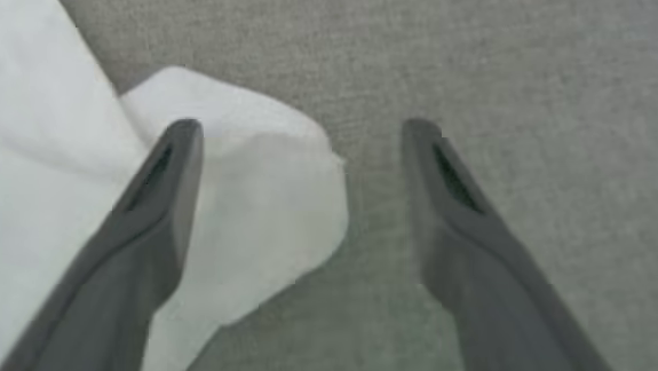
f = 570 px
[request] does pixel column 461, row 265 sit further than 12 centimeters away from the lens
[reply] no
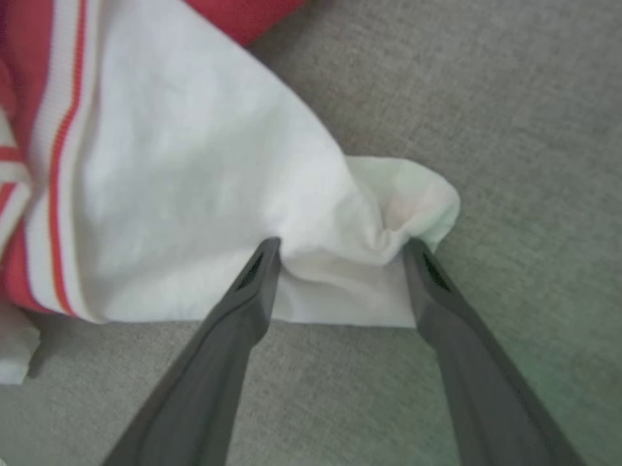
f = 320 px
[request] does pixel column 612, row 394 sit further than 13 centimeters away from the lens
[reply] no
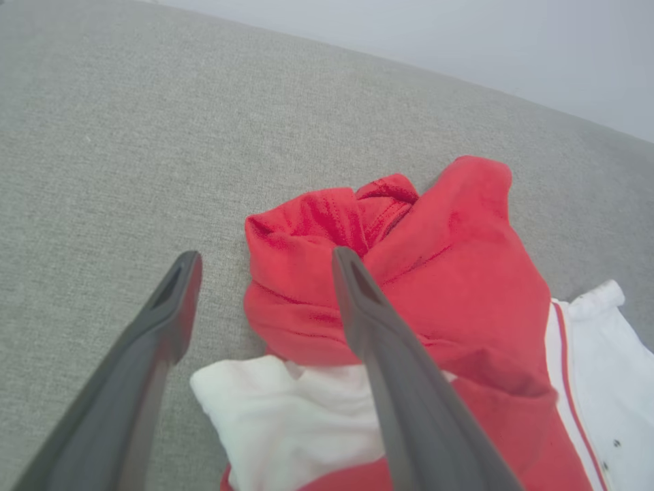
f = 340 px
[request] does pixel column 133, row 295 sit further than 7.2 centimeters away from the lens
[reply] yes
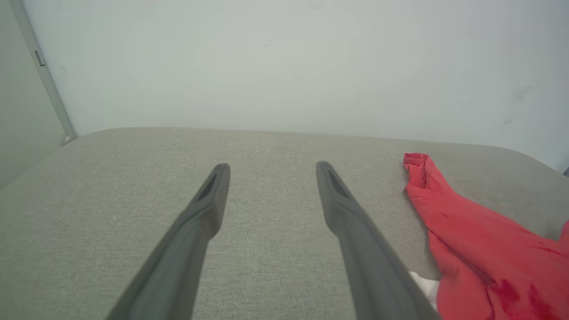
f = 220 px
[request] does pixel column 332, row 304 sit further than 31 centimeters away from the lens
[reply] no
